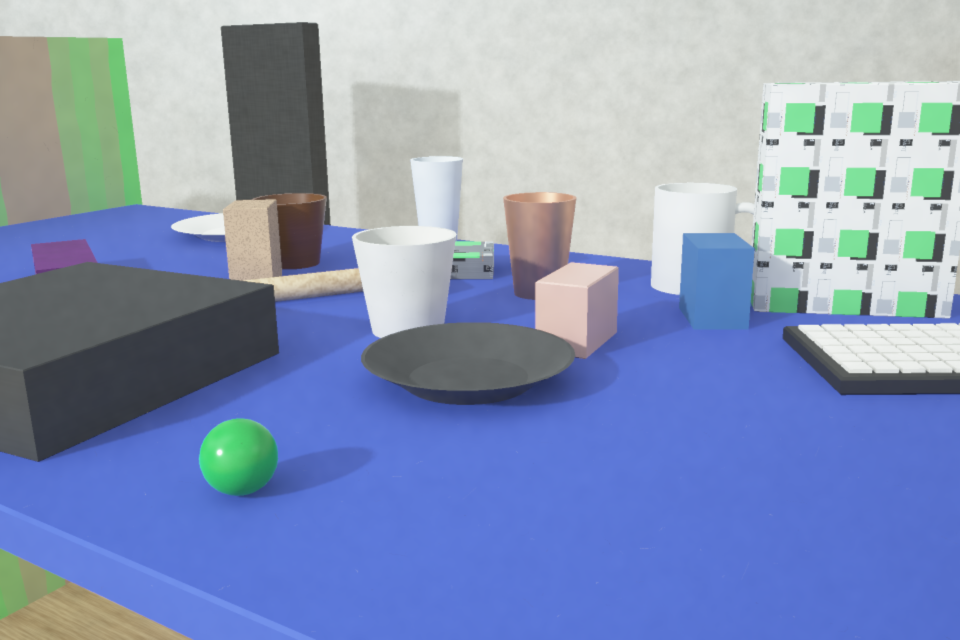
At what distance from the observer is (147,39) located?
10.467 feet

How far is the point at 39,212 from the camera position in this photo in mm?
1401

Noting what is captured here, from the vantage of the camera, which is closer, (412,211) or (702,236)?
(702,236)

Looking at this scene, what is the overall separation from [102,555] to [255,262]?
537 millimetres

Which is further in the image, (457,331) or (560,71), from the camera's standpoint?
(560,71)

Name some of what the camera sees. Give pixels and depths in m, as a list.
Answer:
- block [579,305]: 0.706 m
- plate [468,361]: 0.703 m

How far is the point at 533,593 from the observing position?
0.403 meters

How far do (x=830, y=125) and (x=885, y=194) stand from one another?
0.080 metres

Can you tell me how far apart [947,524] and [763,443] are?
121 millimetres

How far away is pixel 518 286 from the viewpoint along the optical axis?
35.48 inches

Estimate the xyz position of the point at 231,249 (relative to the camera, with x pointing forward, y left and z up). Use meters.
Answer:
(0.942, 0.265, 0.075)

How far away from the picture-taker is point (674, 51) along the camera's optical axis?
10.218 feet

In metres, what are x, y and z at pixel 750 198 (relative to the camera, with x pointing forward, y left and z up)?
(3.246, -0.993, 0.446)

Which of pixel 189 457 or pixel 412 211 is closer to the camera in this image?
pixel 189 457

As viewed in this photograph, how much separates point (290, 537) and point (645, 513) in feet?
0.612

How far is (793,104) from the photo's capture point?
78.5 cm

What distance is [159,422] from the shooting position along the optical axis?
60.1 cm

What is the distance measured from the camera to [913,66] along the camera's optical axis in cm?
309.0
